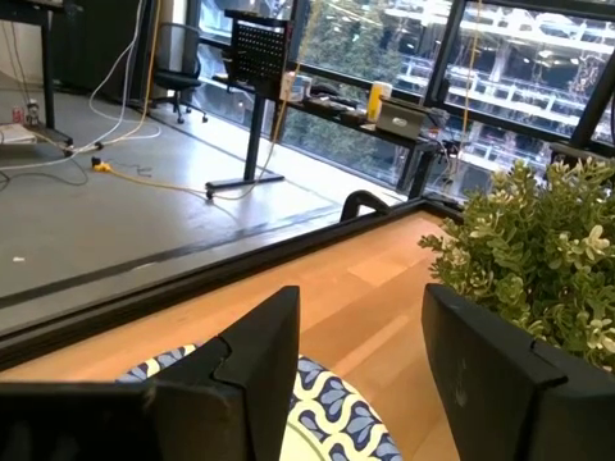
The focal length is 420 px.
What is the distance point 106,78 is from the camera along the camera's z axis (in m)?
3.765

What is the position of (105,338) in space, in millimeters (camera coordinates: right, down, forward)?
(-152, 82, 318)

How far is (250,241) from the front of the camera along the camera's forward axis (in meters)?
2.266

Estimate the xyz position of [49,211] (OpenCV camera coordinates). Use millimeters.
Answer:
(-1287, -92, 2109)

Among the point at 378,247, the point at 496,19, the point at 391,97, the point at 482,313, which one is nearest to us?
the point at 482,313

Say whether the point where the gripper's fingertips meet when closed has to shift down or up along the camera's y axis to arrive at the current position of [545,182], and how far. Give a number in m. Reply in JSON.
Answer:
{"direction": "up", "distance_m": 0.052}

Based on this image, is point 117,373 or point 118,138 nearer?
point 117,373

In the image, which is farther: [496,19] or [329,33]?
[329,33]

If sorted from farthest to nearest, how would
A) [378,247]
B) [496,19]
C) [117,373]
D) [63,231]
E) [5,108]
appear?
[5,108] → [496,19] → [63,231] → [378,247] → [117,373]

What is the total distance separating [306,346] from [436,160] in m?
1.890

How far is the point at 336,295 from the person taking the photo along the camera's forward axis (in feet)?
1.458

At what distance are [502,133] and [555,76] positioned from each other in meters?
0.475

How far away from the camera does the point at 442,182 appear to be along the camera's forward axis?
318.4 centimetres

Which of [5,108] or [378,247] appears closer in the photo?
[378,247]

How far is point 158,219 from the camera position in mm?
2285

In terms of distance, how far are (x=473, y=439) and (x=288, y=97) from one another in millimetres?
2330

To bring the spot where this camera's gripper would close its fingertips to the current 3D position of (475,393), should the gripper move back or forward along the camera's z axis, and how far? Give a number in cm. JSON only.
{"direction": "back", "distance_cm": 3.5}

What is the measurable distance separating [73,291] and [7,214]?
72.8cm

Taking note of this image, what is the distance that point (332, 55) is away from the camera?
3391 mm

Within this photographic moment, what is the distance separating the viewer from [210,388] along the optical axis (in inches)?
2.30

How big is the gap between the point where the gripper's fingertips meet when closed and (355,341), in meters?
0.286

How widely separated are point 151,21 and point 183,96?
75.5 cm

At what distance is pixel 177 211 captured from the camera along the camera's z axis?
241.3 cm

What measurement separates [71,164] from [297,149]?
1.817 metres

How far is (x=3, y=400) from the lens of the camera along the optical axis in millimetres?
35

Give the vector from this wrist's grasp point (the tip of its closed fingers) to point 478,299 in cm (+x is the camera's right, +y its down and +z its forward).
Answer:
(9.5, 2.4, 15.1)

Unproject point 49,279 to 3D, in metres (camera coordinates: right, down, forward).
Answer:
(-1.004, 0.193, 1.642)
